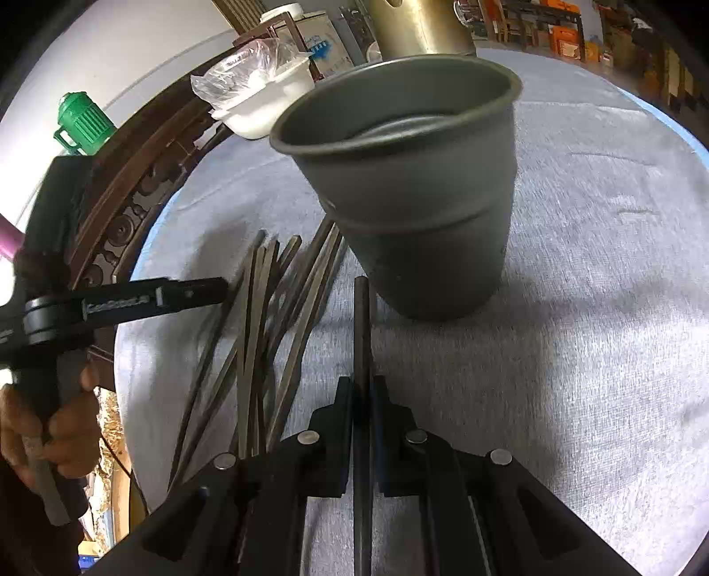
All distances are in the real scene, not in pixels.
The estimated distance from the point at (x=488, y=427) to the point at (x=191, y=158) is 63.7 centimeters.
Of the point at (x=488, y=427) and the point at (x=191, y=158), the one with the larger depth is the point at (x=191, y=158).
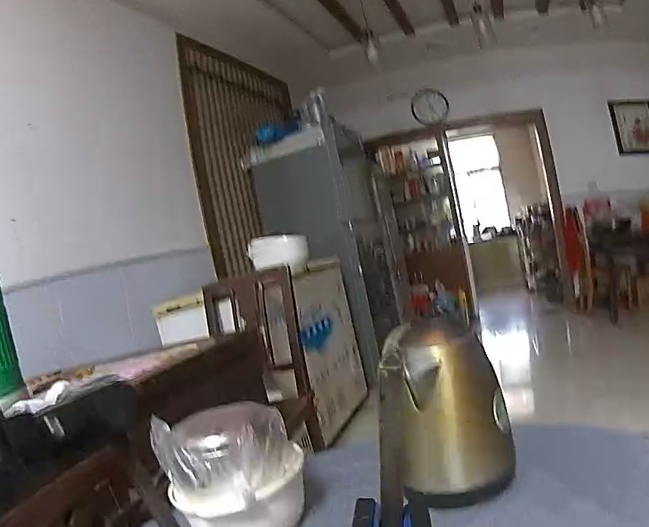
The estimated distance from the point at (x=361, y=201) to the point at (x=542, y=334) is 169.7 centimeters.
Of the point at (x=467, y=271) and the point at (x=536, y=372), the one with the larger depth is the point at (x=467, y=271).
